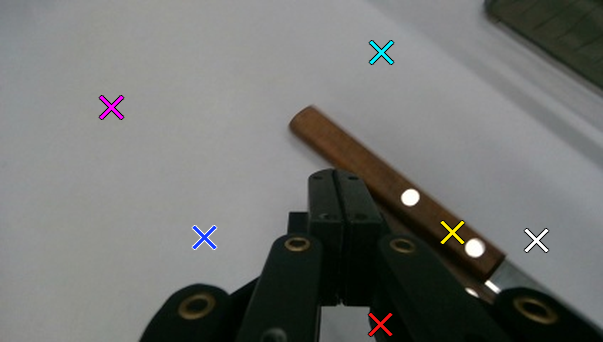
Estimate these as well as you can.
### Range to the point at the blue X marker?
0.128 metres

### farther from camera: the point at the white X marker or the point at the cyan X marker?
The point at the cyan X marker

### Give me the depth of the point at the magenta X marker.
0.167 metres

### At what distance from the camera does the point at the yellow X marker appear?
0.091 metres

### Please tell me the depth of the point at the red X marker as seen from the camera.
0.068 metres

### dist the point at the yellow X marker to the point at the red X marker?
0.039 metres

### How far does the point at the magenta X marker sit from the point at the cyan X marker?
0.147 metres

